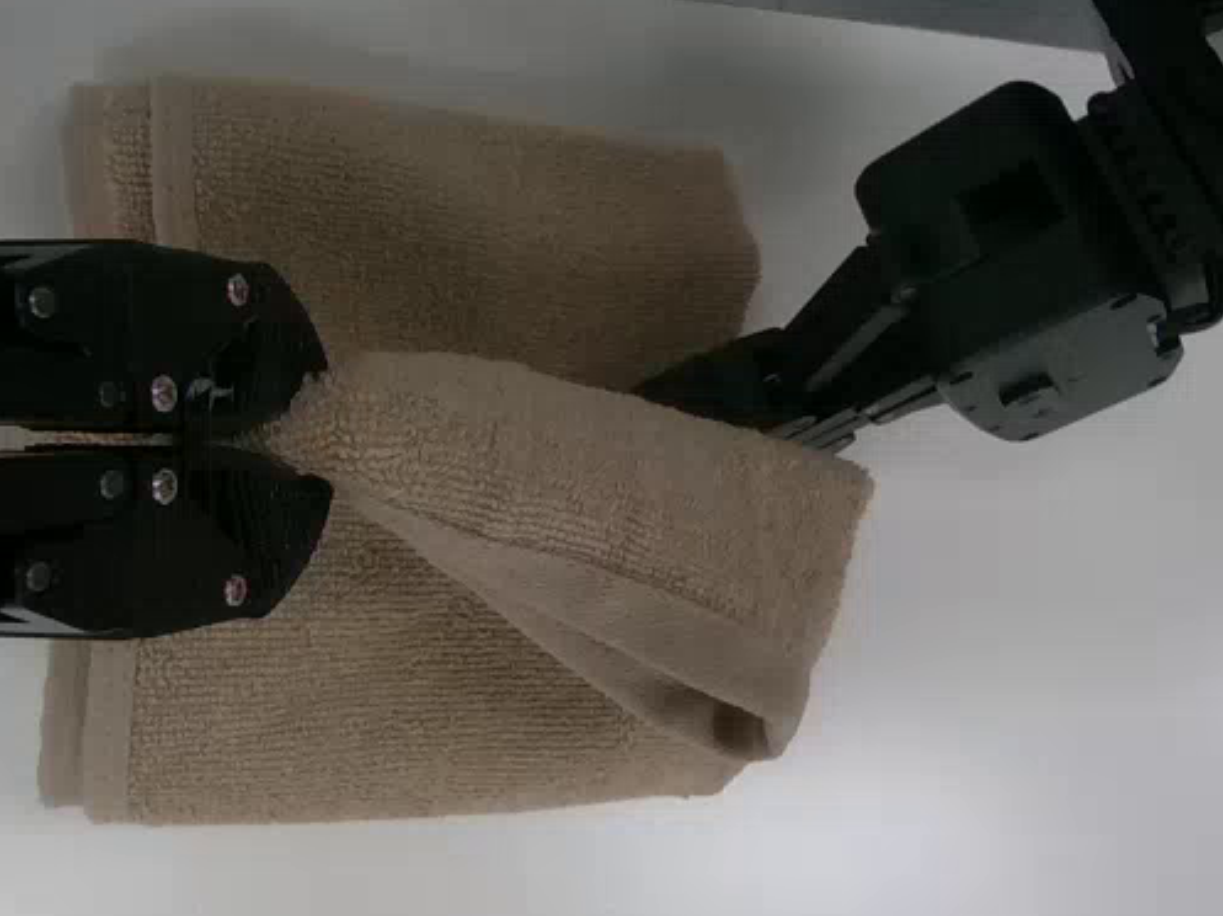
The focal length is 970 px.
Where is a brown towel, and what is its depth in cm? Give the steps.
Pixel: (426, 698)
Edges: (447, 813), (477, 116)
Apparent size = √((477 − 447)² + (813 − 116)²) = 698 px
Actual size ≈ 21.3 cm
Depth = focal length × actual size ÷ apparent size = 970 × 21.3 ÷ 698 = 29.6 cm
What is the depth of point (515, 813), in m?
0.333
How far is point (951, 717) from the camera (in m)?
0.387
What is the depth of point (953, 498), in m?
0.365
